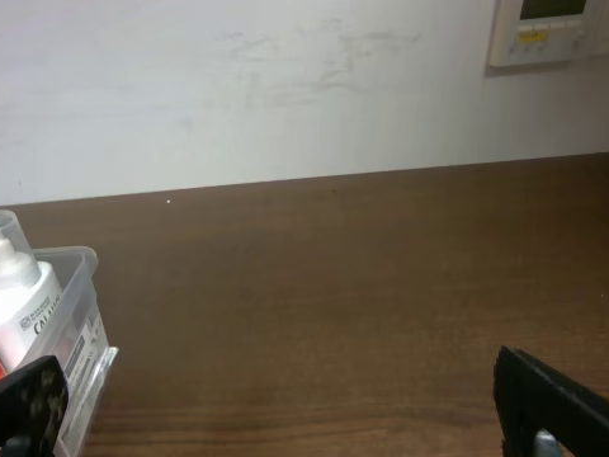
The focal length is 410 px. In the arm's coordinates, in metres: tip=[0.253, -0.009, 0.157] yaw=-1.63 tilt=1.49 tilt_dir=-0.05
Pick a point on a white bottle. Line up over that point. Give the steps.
White bottle: at (19, 304)
Spot straight below the gripper: below the picture
Gap right in the picture ~ -0.152 m
Gap up in the picture ~ 0.124 m
Picture right, in the arm's axes = (cos(yaw), sin(yaw)) = (cos(-1.63), sin(-1.63)) = (-0.059, -0.998)
Picture up, in the arm's axes = (-sin(yaw), cos(yaw)) = (0.998, -0.059)
Move = gap right * picture right + gap up * picture up = -0.152 * (-0.059, -0.998) + 0.124 * (0.998, -0.059) = (0.133, 0.144) m
Target = tip + move = (0.253, -0.009) + (0.133, 0.144) = (0.386, 0.135) m
Length of the move = sqrt(0.133**2 + 0.144**2) = 0.196 m
Lined up to begin with (within 0.02 m)? 0.196 >= 0.02, so no
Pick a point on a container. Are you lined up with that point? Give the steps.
Container: at (72, 260)
Spot straight below the gripper: below the picture
Gap right in the picture ~ -0.140 m
Gap up in the picture ~ 0.173 m
Picture right, in the arm's axes = (cos(yaw), sin(yaw)) = (cos(-1.63), sin(-1.63)) = (-0.059, -0.998)
Picture up, in the arm's axes = (-sin(yaw), cos(yaw)) = (0.998, -0.059)
Move = gap right * picture right + gap up * picture up = -0.140 * (-0.059, -0.998) + 0.173 * (0.998, -0.059) = (0.181, 0.130) m
Target = tip + move = (0.253, -0.009) + (0.181, 0.130) = (0.434, 0.121) m
Length of the move = sqrt(0.181**2 + 0.130**2) = 0.223 m
Lined up (within 0.02 m)? 0.223 >= 0.02, so no
